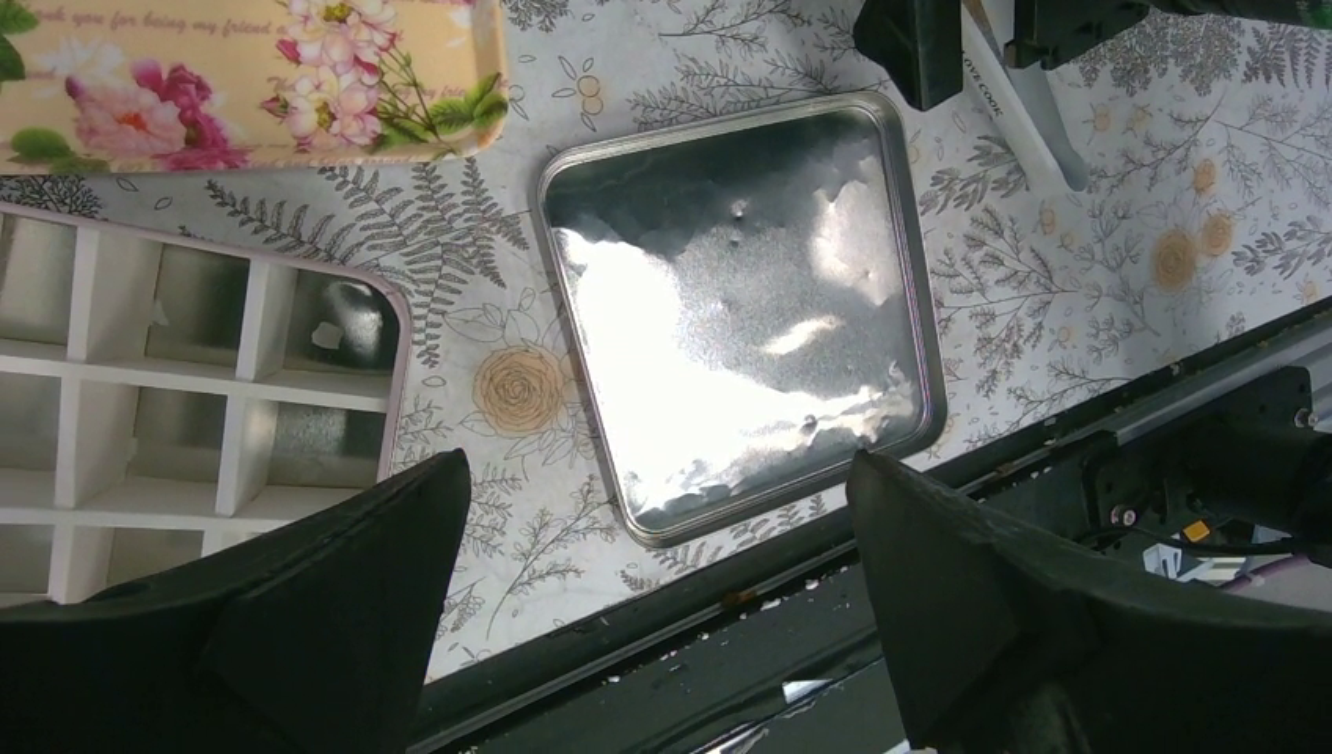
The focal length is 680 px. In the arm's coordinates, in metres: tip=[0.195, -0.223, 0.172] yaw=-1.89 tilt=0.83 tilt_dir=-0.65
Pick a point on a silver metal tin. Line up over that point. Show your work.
Silver metal tin: pixel (728, 228)
Going straight down, the gripper lands at: (541, 391)
Offset right in the image ≈ 0.088 m
Offset up in the image ≈ 0.074 m
Image right, in the arm's axes = (cos(yaw), sin(yaw)) = (cos(-1.89), sin(-1.89)) = (-0.314, -0.949)
Image up, in the arm's axes = (-sin(yaw), cos(yaw)) = (0.949, -0.314)
Move = offset right × image right + offset up × image up = 0.088 × (-0.314, -0.949) + 0.074 × (0.949, -0.314) = (0.043, -0.107) m
Goal = tip + move = (0.195, -0.223) + (0.043, -0.107) = (0.238, -0.330) m
Distance to move = √(0.043² + (-0.107)²) = 0.115 m
Lined up to begin with (within 0.02 m)? 0.115 ≥ 0.02, so no
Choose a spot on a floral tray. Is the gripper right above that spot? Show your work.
Floral tray: pixel (182, 85)
Going straight down, the gripper lands at: (541, 391)
Offset right in the image ≈ -0.130 m
Offset up in the image ≈ 0.115 m
Image right, in the arm's axes = (cos(yaw), sin(yaw)) = (cos(-1.89), sin(-1.89)) = (-0.314, -0.949)
Image up, in the arm's axes = (-sin(yaw), cos(yaw)) = (0.949, -0.314)
Move = offset right × image right + offset up × image up = -0.130 × (-0.314, -0.949) + 0.115 × (0.949, -0.314) = (0.150, 0.087) m
Goal = tip + move = (0.195, -0.223) + (0.150, 0.087) = (0.345, -0.136) m
Distance to move = √(0.150² + 0.087²) = 0.173 m
Lined up (within 0.02 m)? 0.173 ≥ 0.02, so no
